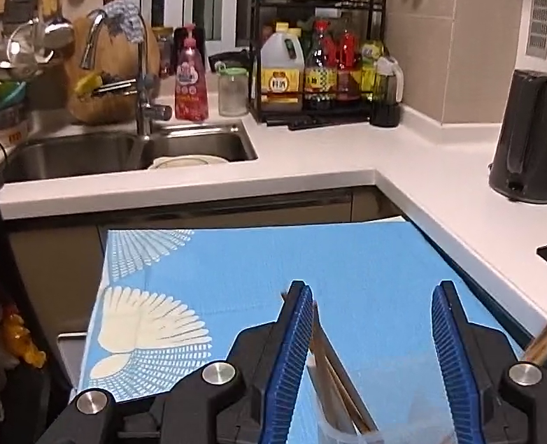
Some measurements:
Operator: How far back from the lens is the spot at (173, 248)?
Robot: 65.6 cm
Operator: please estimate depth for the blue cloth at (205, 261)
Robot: 63.9 cm
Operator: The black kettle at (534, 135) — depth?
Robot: 64.7 cm
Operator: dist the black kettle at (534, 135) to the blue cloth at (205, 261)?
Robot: 59.4 cm
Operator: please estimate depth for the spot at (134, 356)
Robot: 48.0 cm
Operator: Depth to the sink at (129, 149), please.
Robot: 111.4 cm
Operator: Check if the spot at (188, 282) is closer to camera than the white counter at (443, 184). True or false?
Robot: true
